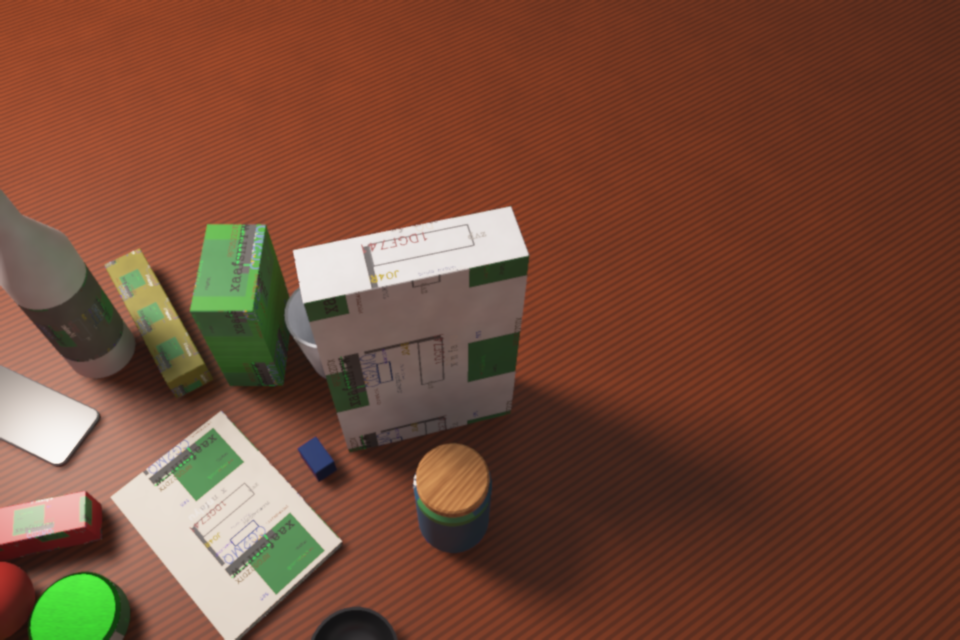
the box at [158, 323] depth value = 37.1 inches
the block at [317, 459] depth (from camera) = 34.4 inches
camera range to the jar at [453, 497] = 29.6 inches
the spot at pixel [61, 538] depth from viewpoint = 32.5 inches
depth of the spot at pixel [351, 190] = 43.4 inches
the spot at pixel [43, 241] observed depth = 30.8 inches
